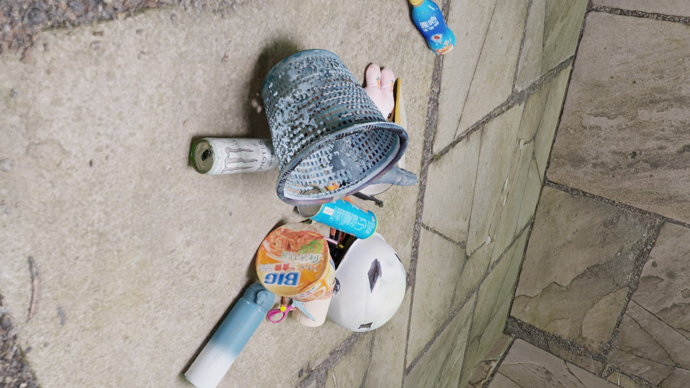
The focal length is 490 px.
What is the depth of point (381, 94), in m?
1.072
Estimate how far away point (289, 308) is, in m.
1.071
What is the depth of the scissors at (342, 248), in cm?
122.5
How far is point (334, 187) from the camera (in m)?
1.127
